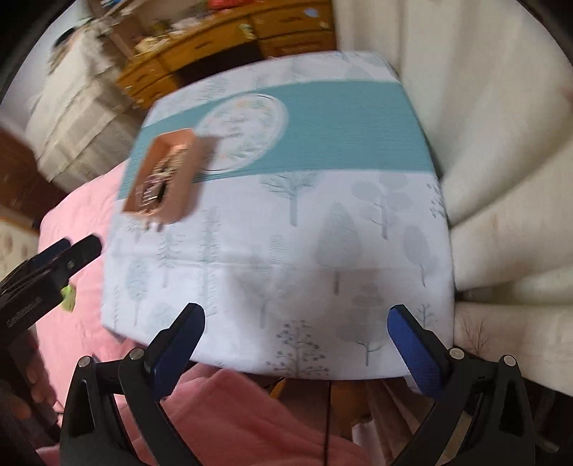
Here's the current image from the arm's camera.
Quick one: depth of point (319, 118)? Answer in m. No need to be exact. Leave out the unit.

0.34

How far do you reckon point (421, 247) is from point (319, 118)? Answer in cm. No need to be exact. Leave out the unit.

27

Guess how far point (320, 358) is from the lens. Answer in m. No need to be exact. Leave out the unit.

0.26

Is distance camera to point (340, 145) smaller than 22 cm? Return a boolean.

false

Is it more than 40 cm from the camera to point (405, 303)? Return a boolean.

false

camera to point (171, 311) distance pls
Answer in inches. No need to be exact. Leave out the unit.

13

